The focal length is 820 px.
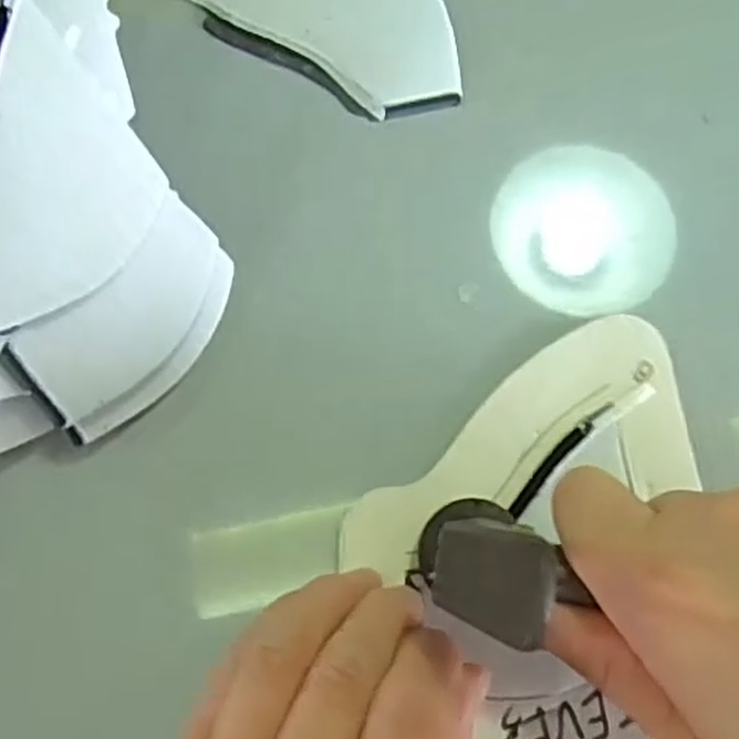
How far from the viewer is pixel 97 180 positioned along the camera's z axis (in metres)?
0.238

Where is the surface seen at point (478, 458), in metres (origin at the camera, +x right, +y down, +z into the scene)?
(0.033, 0.027, 0.249)

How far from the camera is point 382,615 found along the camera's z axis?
8.39 inches

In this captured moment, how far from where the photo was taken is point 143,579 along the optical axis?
0.246 metres

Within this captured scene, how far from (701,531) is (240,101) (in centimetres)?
20.4

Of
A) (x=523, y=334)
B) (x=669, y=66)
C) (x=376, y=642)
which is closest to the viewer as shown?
(x=376, y=642)

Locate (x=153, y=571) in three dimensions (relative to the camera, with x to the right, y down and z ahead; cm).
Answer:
(-6.5, 6.1, 24.7)

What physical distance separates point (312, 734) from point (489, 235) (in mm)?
161

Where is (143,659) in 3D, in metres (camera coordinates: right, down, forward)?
(-0.066, 0.084, 0.239)

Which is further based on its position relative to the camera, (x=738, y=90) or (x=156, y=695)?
(x=738, y=90)

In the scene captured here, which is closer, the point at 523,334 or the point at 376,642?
the point at 376,642

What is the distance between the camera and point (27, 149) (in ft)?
0.754

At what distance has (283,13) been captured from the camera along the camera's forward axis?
29.1cm

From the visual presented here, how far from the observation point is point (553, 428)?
0.250m

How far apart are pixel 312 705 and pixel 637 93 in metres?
0.225

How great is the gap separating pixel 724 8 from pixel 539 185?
9.7cm

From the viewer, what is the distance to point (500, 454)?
9.79 inches

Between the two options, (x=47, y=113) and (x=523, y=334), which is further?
(x=523, y=334)

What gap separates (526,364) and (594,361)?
0.069 ft

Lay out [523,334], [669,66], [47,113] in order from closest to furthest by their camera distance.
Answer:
[47,113] → [523,334] → [669,66]

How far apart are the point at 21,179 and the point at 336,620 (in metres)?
0.148

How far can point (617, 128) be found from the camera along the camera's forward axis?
0.281 m

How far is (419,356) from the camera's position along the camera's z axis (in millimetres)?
261
